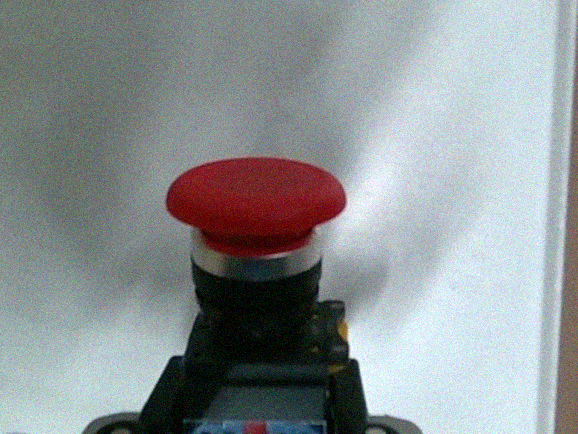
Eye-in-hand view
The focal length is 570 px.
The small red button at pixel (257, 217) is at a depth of thirteen centimetres.
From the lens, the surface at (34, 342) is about twenty centimetres away.
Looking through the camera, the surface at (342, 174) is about nineteen centimetres away.
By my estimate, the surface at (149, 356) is twenty centimetres from the camera.
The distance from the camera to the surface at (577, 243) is twenty centimetres.
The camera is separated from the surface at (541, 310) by twenty centimetres.
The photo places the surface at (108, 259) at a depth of twenty centimetres.
